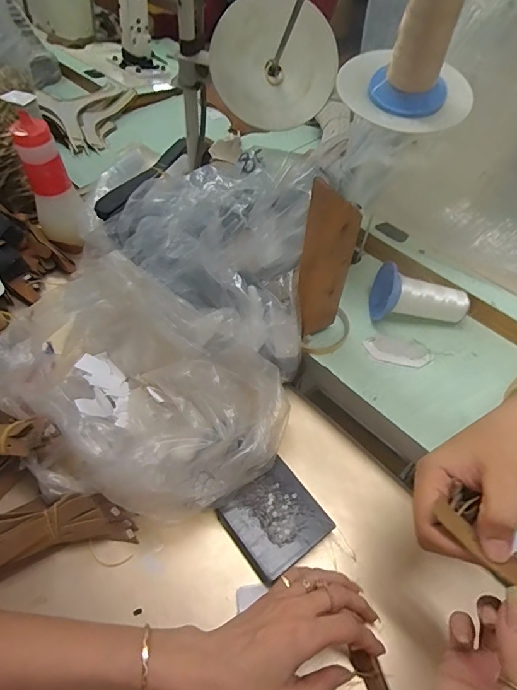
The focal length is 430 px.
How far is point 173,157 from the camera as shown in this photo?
57.9 centimetres

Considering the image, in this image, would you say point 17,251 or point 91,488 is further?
point 17,251

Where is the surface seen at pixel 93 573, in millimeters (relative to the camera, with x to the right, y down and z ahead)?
(-150, 208, 387)

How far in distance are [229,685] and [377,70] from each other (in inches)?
20.73

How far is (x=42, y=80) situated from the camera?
2.763 ft

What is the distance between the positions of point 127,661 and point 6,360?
0.290 metres

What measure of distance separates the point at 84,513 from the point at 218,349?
19.5 centimetres

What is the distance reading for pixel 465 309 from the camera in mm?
516

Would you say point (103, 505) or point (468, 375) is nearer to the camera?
point (103, 505)

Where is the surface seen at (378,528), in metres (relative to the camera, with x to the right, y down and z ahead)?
(0.120, 0.182, 0.424)

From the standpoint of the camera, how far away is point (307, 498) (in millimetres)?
414

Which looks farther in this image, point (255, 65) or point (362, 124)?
point (362, 124)

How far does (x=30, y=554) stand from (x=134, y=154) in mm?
519

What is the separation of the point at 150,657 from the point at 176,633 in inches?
0.97

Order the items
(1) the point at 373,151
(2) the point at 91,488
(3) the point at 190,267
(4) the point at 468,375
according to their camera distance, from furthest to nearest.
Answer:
(1) the point at 373,151
(4) the point at 468,375
(3) the point at 190,267
(2) the point at 91,488

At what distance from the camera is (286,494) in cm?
41.5

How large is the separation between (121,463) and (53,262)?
0.365 metres

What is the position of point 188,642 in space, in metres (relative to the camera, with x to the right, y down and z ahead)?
(-0.052, 0.222, 0.318)

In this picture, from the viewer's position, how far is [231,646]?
0.312 meters

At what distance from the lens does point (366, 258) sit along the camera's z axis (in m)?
0.604

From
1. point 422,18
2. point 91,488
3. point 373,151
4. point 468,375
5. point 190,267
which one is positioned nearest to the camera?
point 422,18

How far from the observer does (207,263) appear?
43.2cm

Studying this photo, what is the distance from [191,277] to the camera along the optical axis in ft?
1.483
